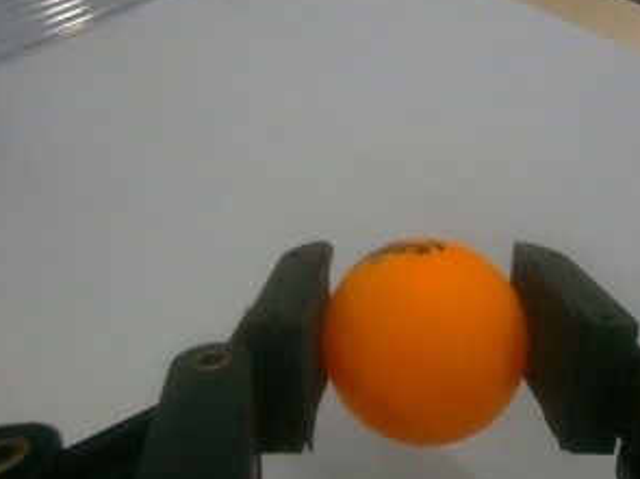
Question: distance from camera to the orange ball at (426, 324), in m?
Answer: 0.072 m

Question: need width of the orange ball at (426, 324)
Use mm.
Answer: 34 mm

